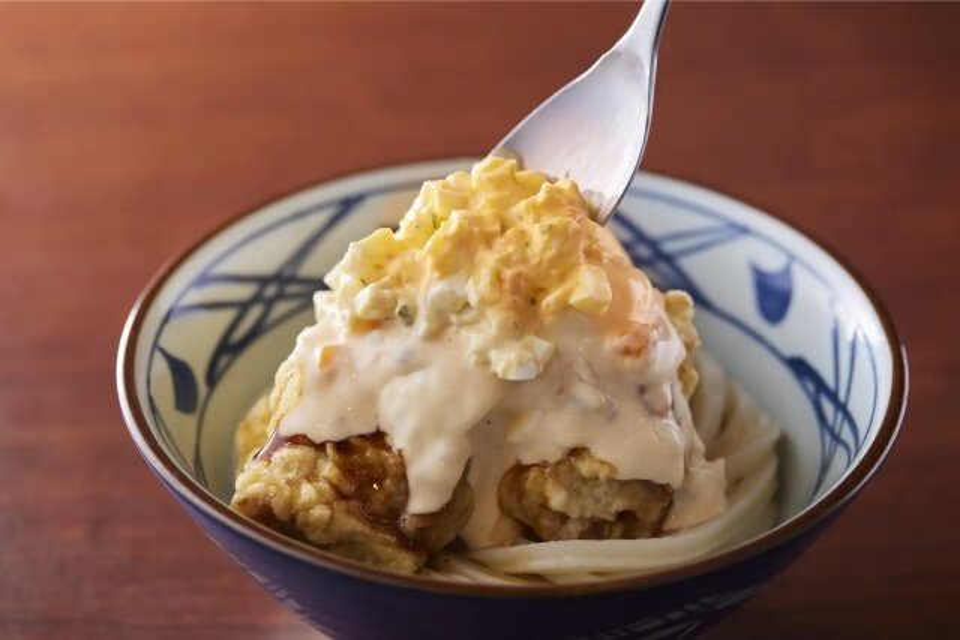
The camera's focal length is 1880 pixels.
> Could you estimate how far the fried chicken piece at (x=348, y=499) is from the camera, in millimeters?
About 455 mm.
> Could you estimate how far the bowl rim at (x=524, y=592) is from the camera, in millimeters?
About 407 mm.
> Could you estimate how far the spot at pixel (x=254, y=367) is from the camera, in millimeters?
About 550 mm.
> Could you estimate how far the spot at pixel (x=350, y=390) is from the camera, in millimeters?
About 467 mm.
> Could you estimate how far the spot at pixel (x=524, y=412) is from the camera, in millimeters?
About 468 mm.
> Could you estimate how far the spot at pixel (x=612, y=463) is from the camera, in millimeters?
About 465 mm.
